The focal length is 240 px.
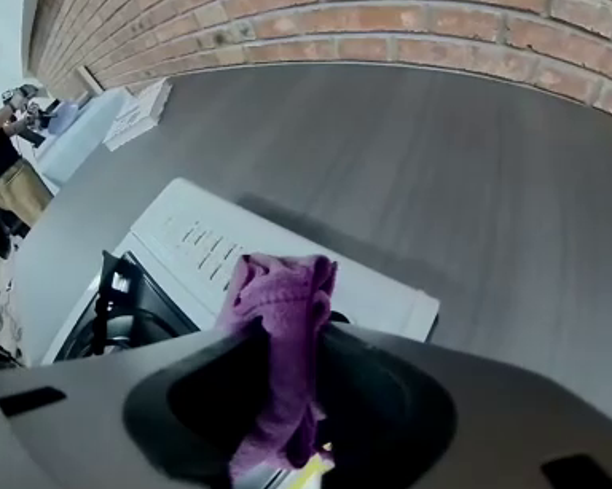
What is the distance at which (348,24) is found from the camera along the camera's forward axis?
32.6 cm

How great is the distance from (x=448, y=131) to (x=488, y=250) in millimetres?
168

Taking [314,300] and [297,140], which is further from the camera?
[297,140]

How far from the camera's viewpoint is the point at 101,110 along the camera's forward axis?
828 millimetres

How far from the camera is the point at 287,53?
1.423ft

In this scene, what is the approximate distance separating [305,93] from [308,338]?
421mm

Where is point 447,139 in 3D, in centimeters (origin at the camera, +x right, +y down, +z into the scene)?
(18.4, -12.9, 26.7)

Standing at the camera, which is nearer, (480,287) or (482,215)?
(480,287)

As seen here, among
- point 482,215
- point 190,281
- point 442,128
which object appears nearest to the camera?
point 190,281

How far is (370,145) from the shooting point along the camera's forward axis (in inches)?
11.51

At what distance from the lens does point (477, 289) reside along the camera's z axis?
195 mm

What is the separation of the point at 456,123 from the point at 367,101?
13.9 centimetres

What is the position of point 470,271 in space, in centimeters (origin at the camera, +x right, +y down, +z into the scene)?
(15.2, 2.9, 20.2)

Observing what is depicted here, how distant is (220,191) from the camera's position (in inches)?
12.59

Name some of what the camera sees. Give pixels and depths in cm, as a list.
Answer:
- cloth (281,312): 9.9 cm
- stove (196,239): 18.1 cm

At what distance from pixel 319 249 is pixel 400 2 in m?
0.418

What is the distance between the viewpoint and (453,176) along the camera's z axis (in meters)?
0.245

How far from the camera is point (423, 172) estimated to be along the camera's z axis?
10.12 inches
